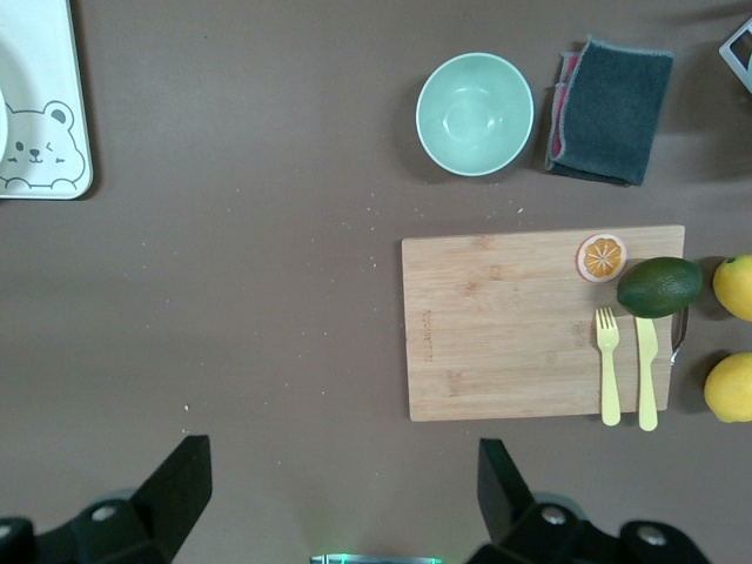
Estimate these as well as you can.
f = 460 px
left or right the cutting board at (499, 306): right
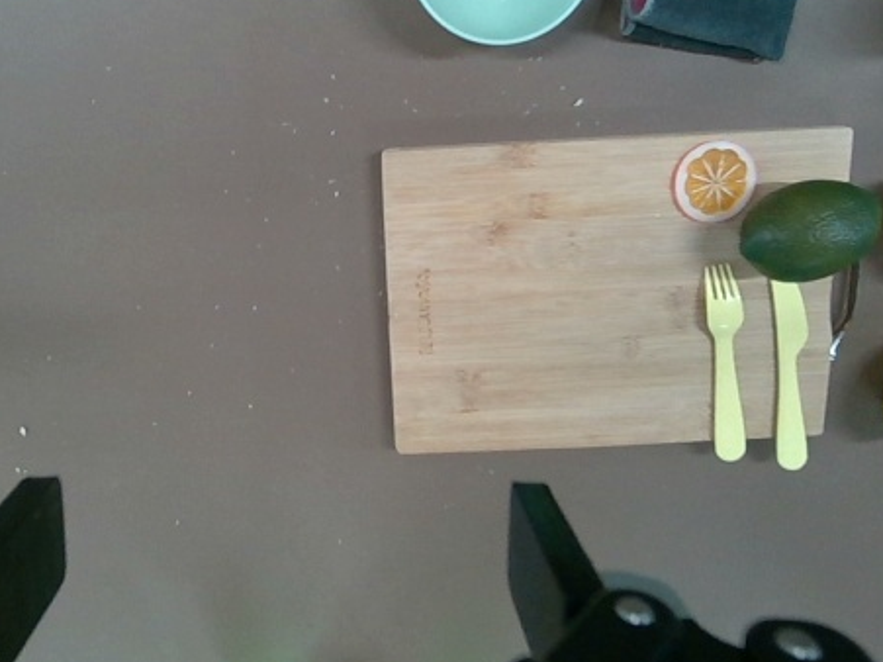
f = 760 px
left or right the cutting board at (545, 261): right
